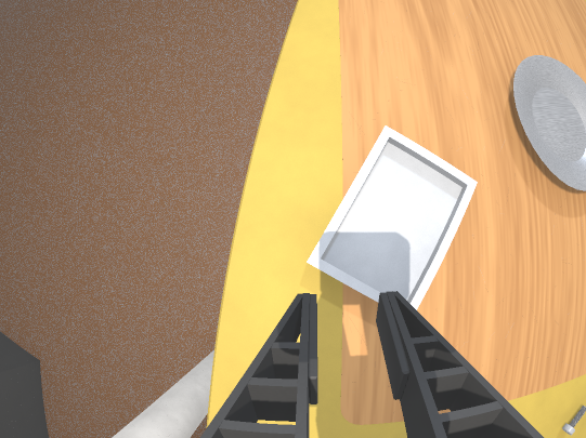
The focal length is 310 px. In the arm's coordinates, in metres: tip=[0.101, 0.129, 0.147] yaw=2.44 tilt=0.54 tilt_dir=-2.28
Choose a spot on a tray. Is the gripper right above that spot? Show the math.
Tray: pixel (394, 221)
Going straight down, the gripper lands at: (329, 280)
Offset right in the image ≈ 0.048 m
Offset up in the image ≈ 0.042 m
Image right, in the arm's axes = (cos(yaw), sin(yaw)) = (cos(2.44), sin(2.44)) = (-0.764, 0.645)
Image up, in the arm's axes = (-sin(yaw), cos(yaw)) = (-0.645, -0.764)
Move = offset right · image right + offset up · image up = 0.048 · (-0.764, 0.645) + 0.042 · (-0.645, -0.764) = (-0.064, -0.001) m
New position = tip + move = (0.101, 0.129) + (-0.064, -0.001) = (0.037, 0.128) m
Distance to move = √((-0.064)² + (-0.001)²) = 0.064 m
Lined up (within 0.02 m)? 0.064 ≥ 0.02, so no
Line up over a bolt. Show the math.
Bolt: pixel (573, 422)
Going straight down, the gripper lands at: (329, 280)
Offset right in the image ≈ 0.256 m
Offset up in the image ≈ -0.174 m
Image right, in the arm's axes = (cos(yaw), sin(yaw)) = (cos(2.44), sin(2.44)) = (-0.764, 0.645)
Image up, in the arm's axes = (-sin(yaw), cos(yaw)) = (-0.645, -0.764)
Move = offset right · image right + offset up · image up = 0.256 · (-0.764, 0.645) + (-0.174) · (-0.645, -0.764) = (-0.083, 0.298) m
New position = tip + move = (0.101, 0.129) + (-0.083, 0.298) = (0.018, 0.427) m
Distance to move = √((-0.083)² + 0.298²) = 0.309 m
Lined up before moving (within 0.02 m)? 0.309 ≥ 0.02, so no
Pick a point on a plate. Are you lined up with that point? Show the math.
Plate: pixel (563, 121)
Going straight down, the gripper lands at: (329, 280)
Offset right in the image ≈ 0.246 m
Offset up in the image ≈ 0.144 m
Image right, in the arm's axes = (cos(yaw), sin(yaw)) = (cos(2.44), sin(2.44)) = (-0.764, 0.645)
Image up, in the arm's axes = (-sin(yaw), cos(yaw)) = (-0.645, -0.764)
Move = offset right · image right + offset up · image up = 0.246 · (-0.764, 0.645) + 0.144 · (-0.645, -0.764) = (-0.281, 0.049) m
New position = tip + move = (0.101, 0.129) + (-0.281, 0.049) = (-0.180, 0.178) m
Distance to move = √((-0.281)² + 0.049²) = 0.285 m
Lined up (within 0.02 m)? 0.285 ≥ 0.02, so no
